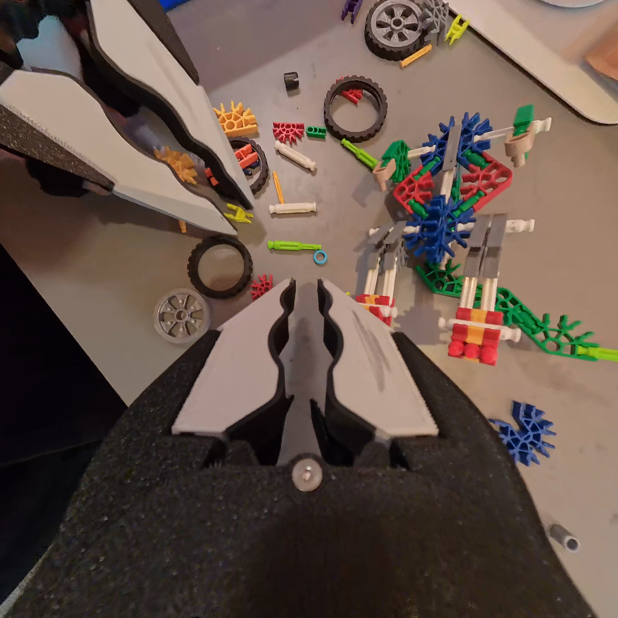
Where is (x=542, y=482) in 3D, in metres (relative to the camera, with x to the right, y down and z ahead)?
(0.149, 0.111, 0.166)

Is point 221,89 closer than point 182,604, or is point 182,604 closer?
point 182,604

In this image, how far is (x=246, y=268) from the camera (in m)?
0.178

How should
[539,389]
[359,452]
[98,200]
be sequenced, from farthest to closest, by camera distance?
1. [98,200]
2. [539,389]
3. [359,452]

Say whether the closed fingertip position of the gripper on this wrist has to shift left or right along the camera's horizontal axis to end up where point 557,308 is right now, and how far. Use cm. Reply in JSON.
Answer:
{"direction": "right", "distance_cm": 16.7}

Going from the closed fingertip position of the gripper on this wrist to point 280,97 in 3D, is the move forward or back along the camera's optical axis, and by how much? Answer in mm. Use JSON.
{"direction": "forward", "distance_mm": 43}

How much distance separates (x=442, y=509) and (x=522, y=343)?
0.174 metres

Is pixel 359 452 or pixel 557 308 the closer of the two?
pixel 359 452

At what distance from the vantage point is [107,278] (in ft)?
0.616

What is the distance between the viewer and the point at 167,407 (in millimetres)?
68

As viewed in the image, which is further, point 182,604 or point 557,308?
point 557,308

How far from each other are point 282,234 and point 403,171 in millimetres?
91

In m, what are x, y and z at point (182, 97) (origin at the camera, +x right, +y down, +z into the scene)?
(-0.062, -0.105, 0.128)

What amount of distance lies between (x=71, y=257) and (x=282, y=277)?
0.513 ft

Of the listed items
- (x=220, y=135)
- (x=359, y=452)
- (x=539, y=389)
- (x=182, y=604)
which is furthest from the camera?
(x=539, y=389)

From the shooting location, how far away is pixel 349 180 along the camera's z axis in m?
0.188

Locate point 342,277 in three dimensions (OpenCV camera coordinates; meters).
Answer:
(0.023, -0.022, 0.183)

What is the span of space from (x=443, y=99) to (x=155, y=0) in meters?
0.183

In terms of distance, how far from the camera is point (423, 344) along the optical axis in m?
0.177

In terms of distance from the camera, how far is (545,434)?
162 mm

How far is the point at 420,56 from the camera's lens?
0.193 meters

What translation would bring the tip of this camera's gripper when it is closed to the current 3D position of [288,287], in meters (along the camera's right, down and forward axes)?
(-0.010, 0.004, -0.029)

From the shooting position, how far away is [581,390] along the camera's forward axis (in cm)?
16.9

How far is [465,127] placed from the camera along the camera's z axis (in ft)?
0.505

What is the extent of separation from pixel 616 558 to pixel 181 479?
0.885 feet

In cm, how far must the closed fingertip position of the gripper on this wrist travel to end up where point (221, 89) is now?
17.2

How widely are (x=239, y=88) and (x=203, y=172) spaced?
0.235ft
